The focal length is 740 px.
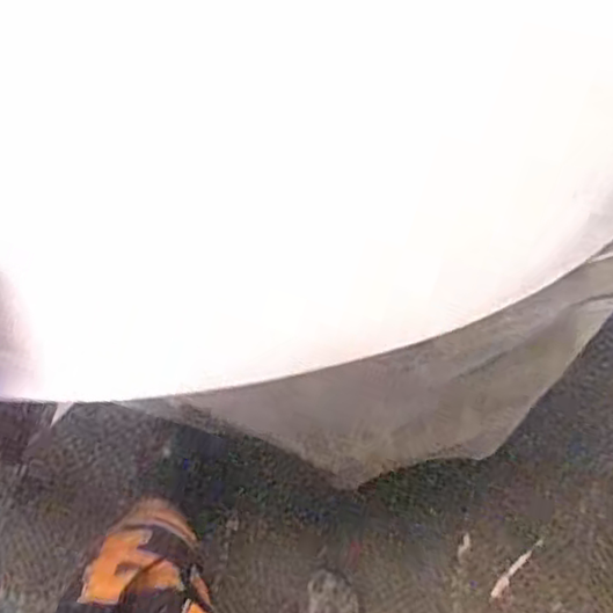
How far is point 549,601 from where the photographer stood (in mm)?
1284

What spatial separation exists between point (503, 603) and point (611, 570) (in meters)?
0.187

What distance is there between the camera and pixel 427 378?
796 millimetres

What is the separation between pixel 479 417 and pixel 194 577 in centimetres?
38.2

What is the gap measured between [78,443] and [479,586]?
2.382ft

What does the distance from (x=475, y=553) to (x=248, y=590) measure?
1.280 feet

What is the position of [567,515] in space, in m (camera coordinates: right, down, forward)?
(0.439, 0.349, 1.305)

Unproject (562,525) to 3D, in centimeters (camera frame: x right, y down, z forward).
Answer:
(43.0, 36.6, 130.4)

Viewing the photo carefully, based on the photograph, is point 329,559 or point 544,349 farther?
point 329,559

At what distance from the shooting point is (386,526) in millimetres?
1289

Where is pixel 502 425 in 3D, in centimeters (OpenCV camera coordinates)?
(24.7, 14.9, 96.8)

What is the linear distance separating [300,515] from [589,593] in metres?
0.489

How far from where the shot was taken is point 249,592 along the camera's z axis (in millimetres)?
1293

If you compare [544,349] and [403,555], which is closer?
[544,349]

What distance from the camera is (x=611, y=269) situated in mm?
716

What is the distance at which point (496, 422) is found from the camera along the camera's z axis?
95.2cm

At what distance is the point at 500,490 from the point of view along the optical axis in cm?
131.4

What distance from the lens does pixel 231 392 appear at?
74.7cm

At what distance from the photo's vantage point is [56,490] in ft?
4.265

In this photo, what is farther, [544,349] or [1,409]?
[1,409]

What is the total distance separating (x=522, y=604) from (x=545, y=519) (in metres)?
0.142
